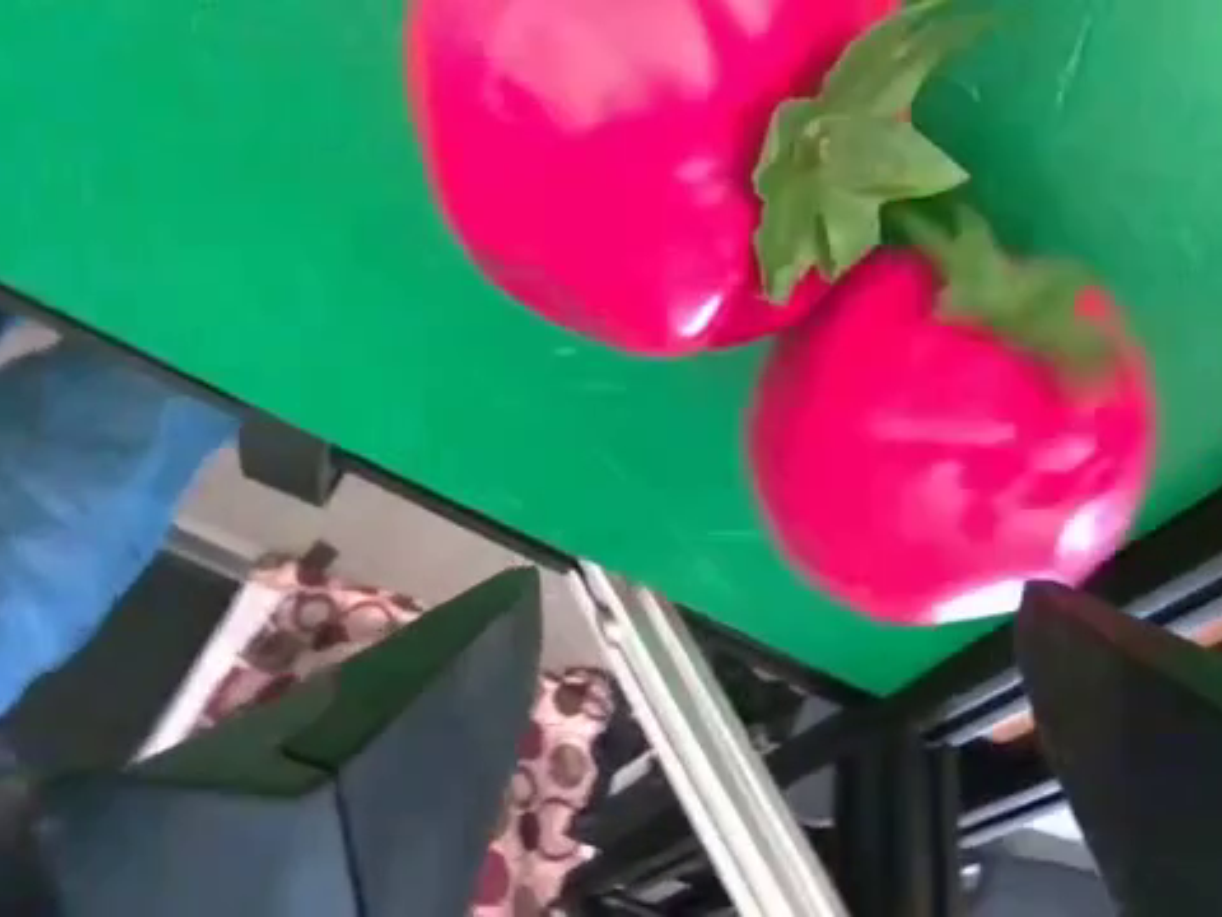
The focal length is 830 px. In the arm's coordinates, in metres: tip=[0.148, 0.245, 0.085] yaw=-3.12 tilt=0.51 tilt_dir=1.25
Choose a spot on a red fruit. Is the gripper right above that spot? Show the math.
Red fruit: pixel (948, 469)
Spot straight below the gripper: (807, 467)
Gap right in the image ≈ 0.019 m
Gap up in the image ≈ 0.007 m
Image right, in the arm's axes = (cos(yaw), sin(yaw)) = (cos(-3.12), sin(-3.12)) = (-1.000, -0.022)
Image up, in the arm's axes = (-sin(yaw), cos(yaw)) = (0.022, -1.000)
Move = gap right * image right + gap up * image up = 0.019 * (-1.000, -0.022) + 0.007 * (0.022, -1.000) = (-0.019, -0.007) m
Target = tip + move = (0.148, 0.245) + (-0.019, -0.007) = (0.129, 0.238) m
Length of the move = sqrt((-0.019)^2 + (-0.007)^2) = 0.02025 m
Lined up (within 0.02 m)? 0.02025 >= 0.02, so no
